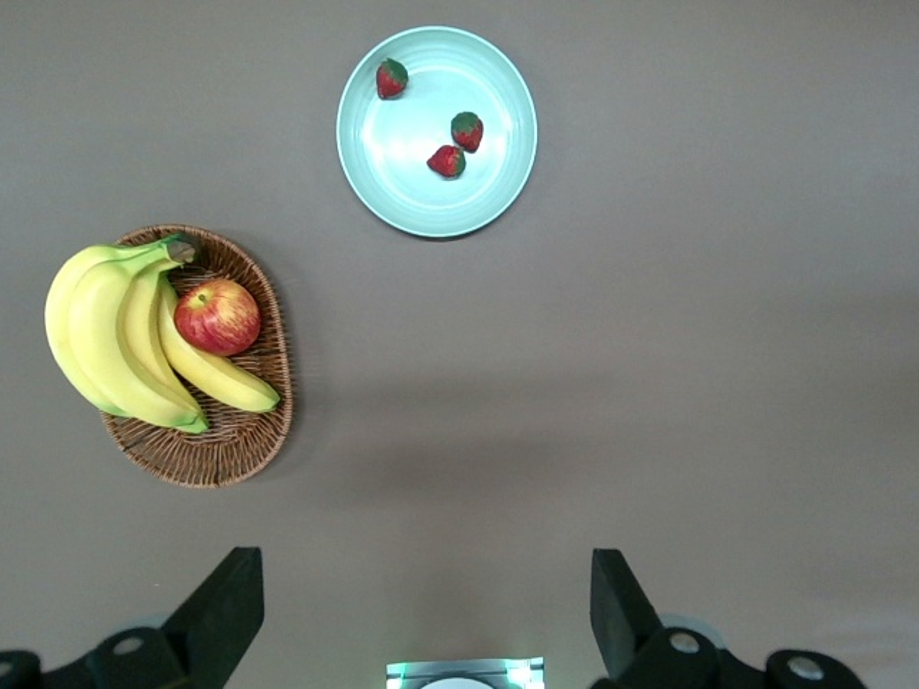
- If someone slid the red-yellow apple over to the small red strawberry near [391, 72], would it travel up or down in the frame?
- up
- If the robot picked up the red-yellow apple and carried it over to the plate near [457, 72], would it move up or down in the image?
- up
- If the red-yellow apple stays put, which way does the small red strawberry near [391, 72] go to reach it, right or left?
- left
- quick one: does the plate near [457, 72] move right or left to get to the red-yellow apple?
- left
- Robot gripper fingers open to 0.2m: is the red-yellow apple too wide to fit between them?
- no
